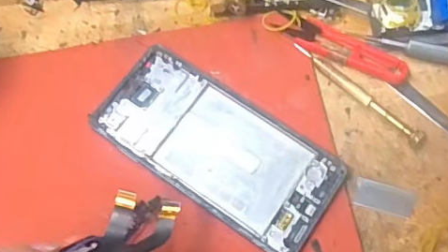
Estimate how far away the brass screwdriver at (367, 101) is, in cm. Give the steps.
Edge pixels: (293, 44), (422, 142)
True span parallel to the image plane ≈ 11.3 cm
Span in pixels = sqrt((422 - 293)^2 + (142 - 44)^2) = 162 px
Focal length ≈ 530 px
Depth = focal length * true span / span in pixels = 530 * 11.3 / 162 = 37.0 cm
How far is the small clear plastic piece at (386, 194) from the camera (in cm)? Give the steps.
Edge pixels: (349, 185), (416, 204)
True span parallel to the image plane ≈ 4.6 cm
Span in pixels = sqrt((416 - 349)^2 + (204 - 185)^2) = 70 px
Depth = focal length * true span / span in pixels = 530 * 4.6 / 70 = 34.8 cm
